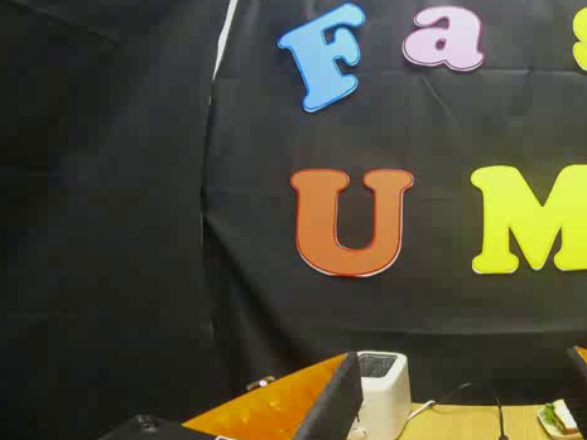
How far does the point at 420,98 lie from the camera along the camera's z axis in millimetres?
957

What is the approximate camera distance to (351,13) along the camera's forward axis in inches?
41.71

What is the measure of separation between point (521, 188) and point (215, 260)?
0.833 metres

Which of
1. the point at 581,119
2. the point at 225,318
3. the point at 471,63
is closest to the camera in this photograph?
the point at 581,119

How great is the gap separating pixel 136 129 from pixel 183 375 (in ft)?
2.259

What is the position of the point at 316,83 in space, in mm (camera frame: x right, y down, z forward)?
(43, -424, 1075)

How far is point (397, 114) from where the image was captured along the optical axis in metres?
0.977

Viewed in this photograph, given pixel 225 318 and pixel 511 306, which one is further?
pixel 225 318

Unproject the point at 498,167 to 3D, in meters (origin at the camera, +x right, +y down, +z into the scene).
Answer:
(0.479, -0.142, 0.855)

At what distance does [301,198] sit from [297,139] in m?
0.183

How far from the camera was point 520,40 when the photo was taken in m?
0.863

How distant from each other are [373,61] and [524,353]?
95.5 cm

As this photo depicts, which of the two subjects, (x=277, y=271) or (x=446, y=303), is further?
(x=277, y=271)

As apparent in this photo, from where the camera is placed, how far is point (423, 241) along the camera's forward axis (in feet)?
3.005

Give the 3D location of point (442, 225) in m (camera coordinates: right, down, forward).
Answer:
(0.348, 0.016, 0.901)

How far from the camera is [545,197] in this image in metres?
0.798

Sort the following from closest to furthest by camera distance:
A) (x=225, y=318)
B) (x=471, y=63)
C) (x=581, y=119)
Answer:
(x=581, y=119) < (x=471, y=63) < (x=225, y=318)

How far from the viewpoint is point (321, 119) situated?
105.3cm

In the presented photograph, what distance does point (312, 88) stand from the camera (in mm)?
1077

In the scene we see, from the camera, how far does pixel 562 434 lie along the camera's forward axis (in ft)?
1.769

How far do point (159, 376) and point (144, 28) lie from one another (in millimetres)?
980

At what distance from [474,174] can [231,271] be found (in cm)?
70.7

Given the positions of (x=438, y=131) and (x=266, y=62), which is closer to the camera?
(x=438, y=131)
